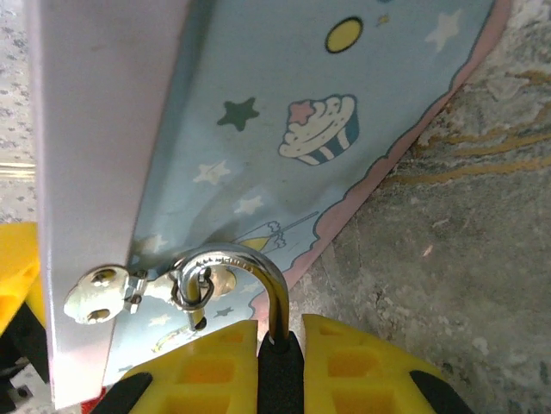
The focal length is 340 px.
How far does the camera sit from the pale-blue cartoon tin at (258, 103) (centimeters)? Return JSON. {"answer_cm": 6}
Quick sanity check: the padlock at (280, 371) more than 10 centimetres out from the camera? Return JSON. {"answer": false}
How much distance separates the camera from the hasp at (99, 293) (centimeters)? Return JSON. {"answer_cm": 8}
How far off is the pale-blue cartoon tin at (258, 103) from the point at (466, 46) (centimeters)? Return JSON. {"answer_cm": 4}
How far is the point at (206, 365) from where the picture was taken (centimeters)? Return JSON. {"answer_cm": 7}
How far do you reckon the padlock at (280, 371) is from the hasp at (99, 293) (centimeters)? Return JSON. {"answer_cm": 5}
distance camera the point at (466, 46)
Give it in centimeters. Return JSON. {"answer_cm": 6}
